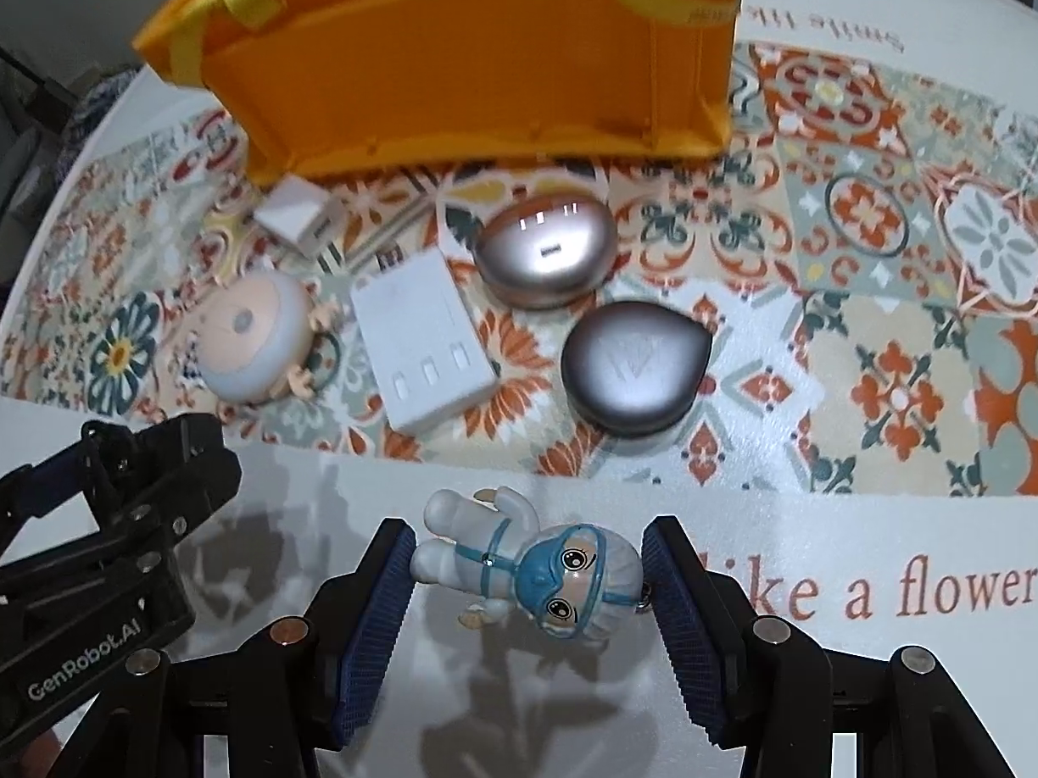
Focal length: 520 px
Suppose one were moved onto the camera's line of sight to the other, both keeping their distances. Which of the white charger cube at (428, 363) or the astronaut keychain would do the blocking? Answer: the astronaut keychain
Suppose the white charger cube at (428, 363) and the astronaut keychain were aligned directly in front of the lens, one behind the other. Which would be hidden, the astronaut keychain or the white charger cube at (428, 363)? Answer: the white charger cube
